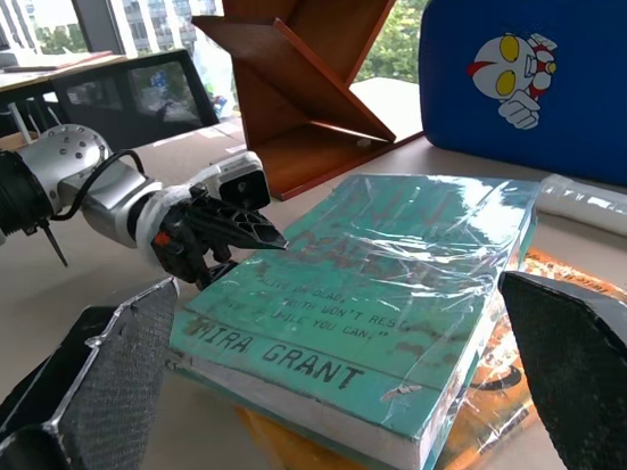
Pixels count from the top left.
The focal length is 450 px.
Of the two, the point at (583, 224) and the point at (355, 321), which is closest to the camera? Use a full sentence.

For the point at (583, 224) versus the point at (355, 321), closer to the camera is the point at (355, 321).

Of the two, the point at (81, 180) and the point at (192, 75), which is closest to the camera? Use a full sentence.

For the point at (81, 180) versus the point at (192, 75), closer to the camera is the point at (81, 180).

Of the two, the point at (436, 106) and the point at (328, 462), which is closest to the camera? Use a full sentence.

For the point at (436, 106) versus the point at (328, 462), closer to the camera is the point at (328, 462).

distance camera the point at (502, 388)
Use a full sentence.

The estimated depth of the point at (502, 388) from the camera is 20.9 centimeters.

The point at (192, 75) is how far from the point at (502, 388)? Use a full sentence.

The distance of the point at (502, 388) from the point at (192, 75) is about 94.9 centimeters.

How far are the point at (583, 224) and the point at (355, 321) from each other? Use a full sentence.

From the point at (583, 224) to the point at (355, 321) it is 23.3 centimeters.

